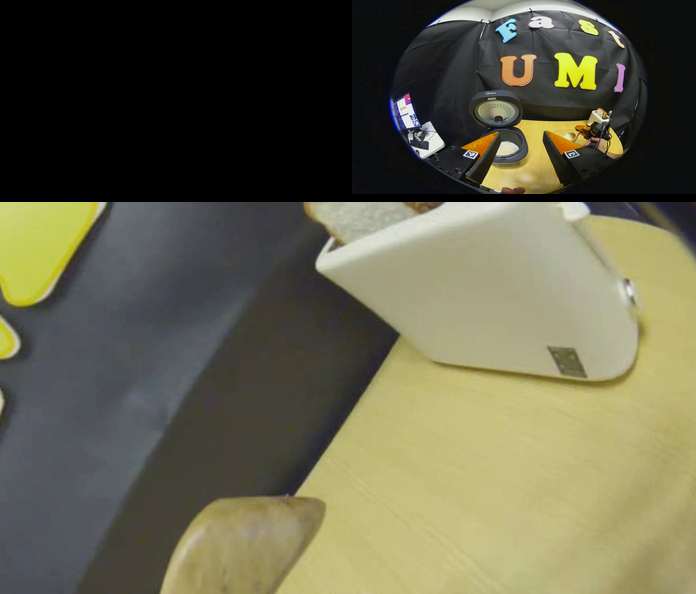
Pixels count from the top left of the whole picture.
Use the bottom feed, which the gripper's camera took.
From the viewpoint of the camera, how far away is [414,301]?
1.063 feet

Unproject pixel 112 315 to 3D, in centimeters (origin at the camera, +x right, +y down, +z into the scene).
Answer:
(-20.9, -10.5, 32.3)

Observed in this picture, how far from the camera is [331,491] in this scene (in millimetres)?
426

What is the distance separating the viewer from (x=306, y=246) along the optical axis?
1.321ft

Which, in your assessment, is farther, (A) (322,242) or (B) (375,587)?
(A) (322,242)

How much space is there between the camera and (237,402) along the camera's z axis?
417 millimetres

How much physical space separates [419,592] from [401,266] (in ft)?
0.895

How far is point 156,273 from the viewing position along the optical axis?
1.089 feet

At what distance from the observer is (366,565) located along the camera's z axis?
1.042ft

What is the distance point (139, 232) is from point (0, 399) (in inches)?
9.51

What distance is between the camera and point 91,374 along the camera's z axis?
0.328 m

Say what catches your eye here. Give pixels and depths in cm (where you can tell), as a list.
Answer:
- white toaster (491, 285)
- table (508, 472): 28.4 cm

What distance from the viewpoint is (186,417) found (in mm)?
388

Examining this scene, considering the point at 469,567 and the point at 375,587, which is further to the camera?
the point at 375,587

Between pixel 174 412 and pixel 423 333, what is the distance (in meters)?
0.268

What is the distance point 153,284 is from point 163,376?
0.110m

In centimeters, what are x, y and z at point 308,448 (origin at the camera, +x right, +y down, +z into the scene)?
(-5.1, 7.4, 49.0)
